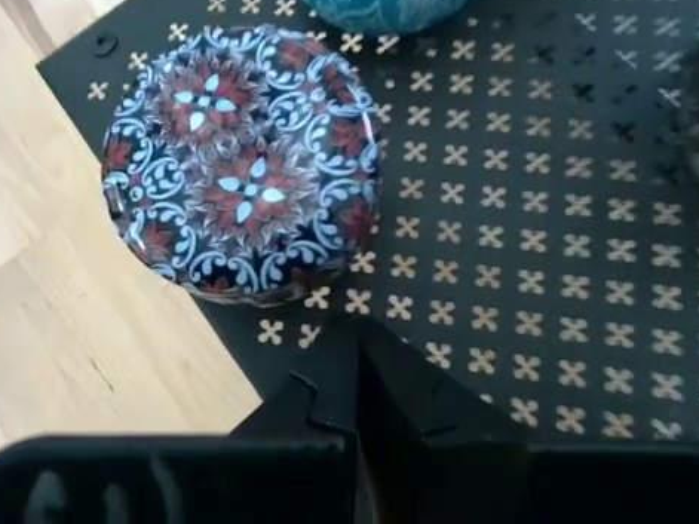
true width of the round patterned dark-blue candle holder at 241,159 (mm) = 60
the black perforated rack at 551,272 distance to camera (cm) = 12.8
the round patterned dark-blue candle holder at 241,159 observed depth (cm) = 9.8
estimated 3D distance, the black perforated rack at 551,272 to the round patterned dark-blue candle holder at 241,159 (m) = 0.087
